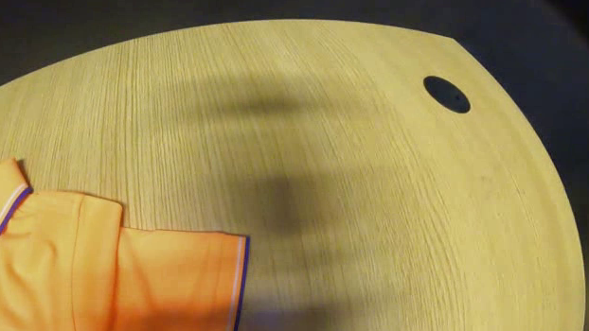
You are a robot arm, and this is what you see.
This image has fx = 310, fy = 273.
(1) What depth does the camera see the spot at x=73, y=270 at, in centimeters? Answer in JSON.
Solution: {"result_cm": 13.8}
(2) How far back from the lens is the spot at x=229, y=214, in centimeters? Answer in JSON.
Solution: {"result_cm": 18.4}
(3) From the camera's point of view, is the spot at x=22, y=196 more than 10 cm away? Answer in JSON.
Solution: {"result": true}
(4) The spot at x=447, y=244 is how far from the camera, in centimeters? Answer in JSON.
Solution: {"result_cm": 19.4}
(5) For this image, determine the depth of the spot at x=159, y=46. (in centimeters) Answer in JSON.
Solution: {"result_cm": 28.1}
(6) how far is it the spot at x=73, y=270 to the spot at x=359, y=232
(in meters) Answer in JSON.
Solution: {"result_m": 0.184}
